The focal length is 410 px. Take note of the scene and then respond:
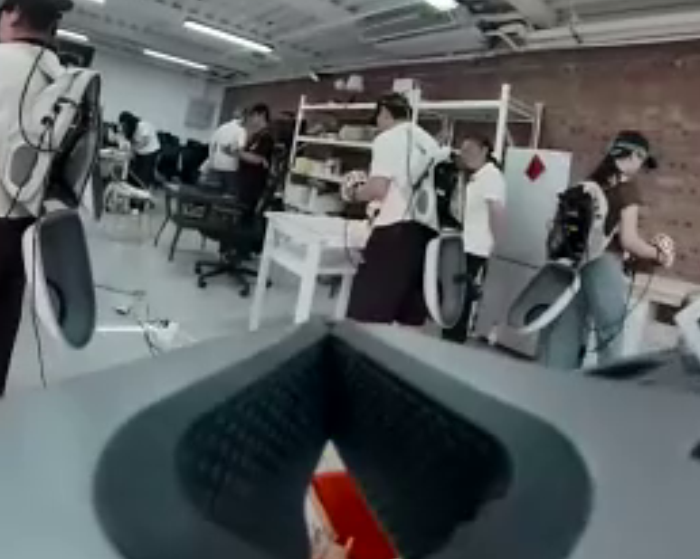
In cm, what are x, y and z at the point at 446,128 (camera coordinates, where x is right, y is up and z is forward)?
(93.8, 137.7, 362.9)

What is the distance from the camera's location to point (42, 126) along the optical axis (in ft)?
3.047

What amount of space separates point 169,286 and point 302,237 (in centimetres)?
132.2

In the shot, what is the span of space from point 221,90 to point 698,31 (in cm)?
503.5

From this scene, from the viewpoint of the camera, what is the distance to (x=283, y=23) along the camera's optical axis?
3897 millimetres

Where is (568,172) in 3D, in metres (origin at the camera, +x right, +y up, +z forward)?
(1.436, 0.615, 2.449)

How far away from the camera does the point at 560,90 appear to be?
2.859 metres

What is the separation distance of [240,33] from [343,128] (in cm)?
163.1

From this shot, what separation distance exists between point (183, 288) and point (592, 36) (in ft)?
11.424

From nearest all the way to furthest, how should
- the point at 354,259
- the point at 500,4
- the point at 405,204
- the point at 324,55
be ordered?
the point at 405,204
the point at 354,259
the point at 500,4
the point at 324,55

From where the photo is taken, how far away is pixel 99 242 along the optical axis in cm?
322.1

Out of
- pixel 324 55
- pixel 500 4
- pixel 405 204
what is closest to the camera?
pixel 405 204

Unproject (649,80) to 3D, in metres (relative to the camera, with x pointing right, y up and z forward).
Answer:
(2.225, 1.253, 2.352)

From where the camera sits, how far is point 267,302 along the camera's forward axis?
2977 mm

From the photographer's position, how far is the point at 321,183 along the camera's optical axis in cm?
446.0

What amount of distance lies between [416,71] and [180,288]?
3.116 meters

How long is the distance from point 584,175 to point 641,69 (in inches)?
36.24

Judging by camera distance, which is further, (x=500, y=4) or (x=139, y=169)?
(x=139, y=169)

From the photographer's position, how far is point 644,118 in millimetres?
2444

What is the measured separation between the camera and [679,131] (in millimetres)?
2290

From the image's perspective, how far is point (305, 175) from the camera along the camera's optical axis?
14.828 feet

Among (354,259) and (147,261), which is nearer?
(354,259)

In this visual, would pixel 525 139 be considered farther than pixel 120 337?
Yes
